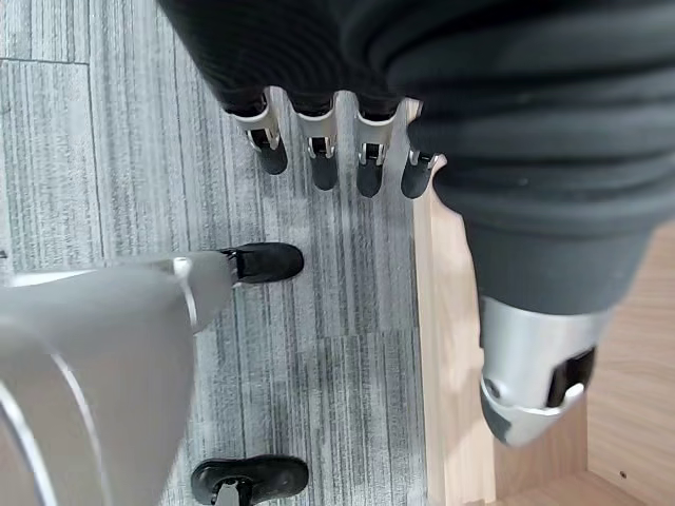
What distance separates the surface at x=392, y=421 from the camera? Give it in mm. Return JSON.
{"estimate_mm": 637}
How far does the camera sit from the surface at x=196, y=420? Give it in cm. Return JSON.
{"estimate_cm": 53.3}
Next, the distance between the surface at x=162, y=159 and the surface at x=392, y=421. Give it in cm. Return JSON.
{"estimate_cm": 60.9}
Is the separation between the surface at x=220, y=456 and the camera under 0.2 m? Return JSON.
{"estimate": false}
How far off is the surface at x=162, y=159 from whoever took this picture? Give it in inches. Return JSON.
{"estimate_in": 20.4}
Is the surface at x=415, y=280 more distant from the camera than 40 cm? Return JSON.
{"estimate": true}
